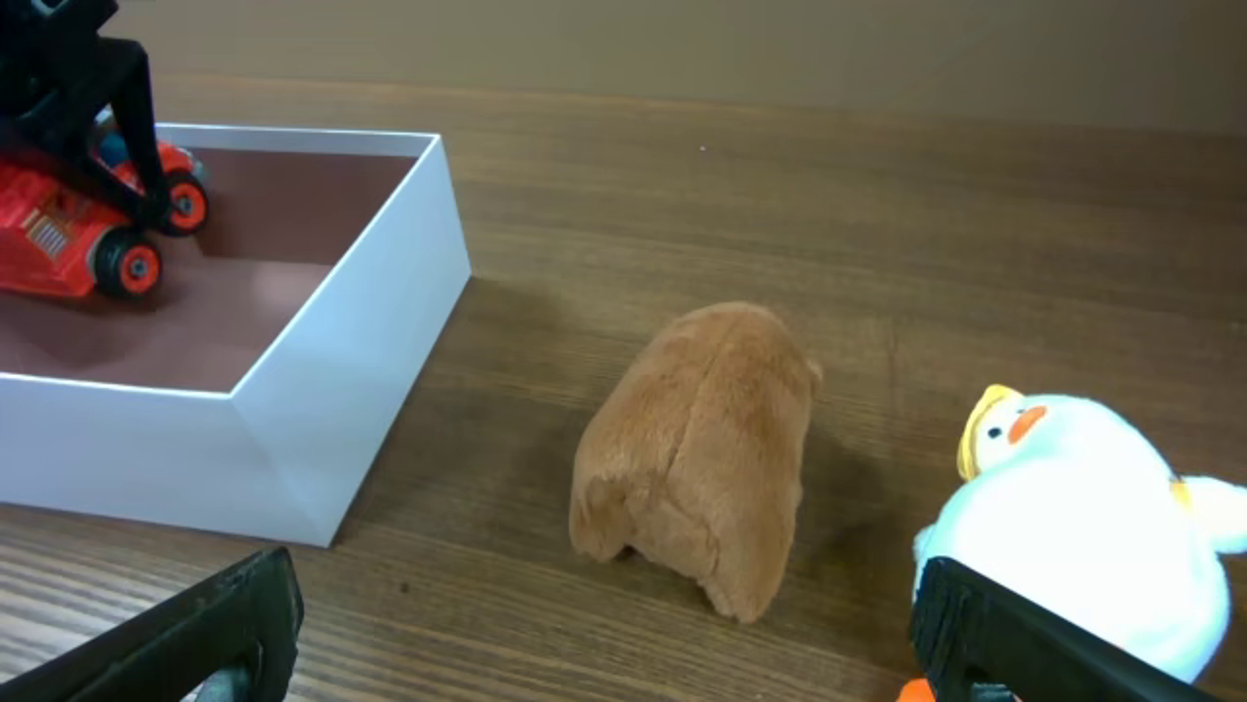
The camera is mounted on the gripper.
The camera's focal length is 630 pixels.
Q: If someone who confuses left with right were asked to point at the object on the right here, which would they point at, the brown plush or the white penguin-like toy?
1: the white penguin-like toy
2: the brown plush
A: 2
Q: If the white penguin-like toy tows the brown plush behind it, which way is the pair heading in the image, right or left?
1: left
2: right
A: 2
